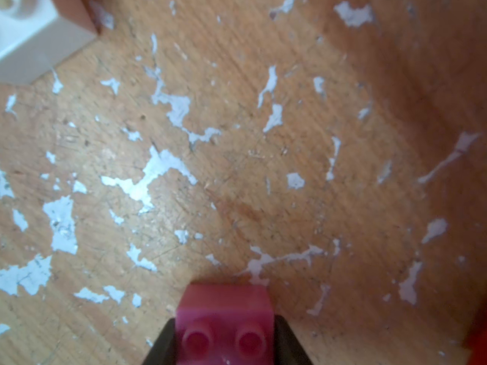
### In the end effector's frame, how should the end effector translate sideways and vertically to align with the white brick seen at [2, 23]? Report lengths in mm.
65 mm left, 94 mm up

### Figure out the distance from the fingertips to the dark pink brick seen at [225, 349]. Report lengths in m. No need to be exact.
approx. 0.01 m

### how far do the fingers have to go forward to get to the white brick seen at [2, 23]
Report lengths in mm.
approx. 22 mm

